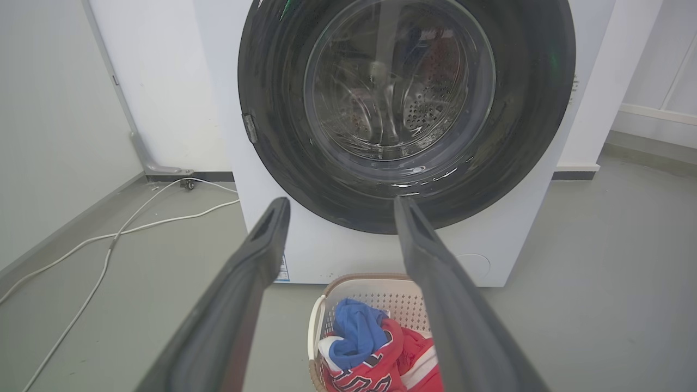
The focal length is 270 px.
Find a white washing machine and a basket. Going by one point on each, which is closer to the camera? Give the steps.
White washing machine: at (393, 98), depth ≈ 47.2 cm
Basket: at (385, 290), depth ≈ 55.3 cm
Compare the depths: 47.2 < 55.3
Closer to the camera: white washing machine
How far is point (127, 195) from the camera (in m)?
1.14
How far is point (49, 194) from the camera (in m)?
0.78
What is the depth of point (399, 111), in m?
0.48
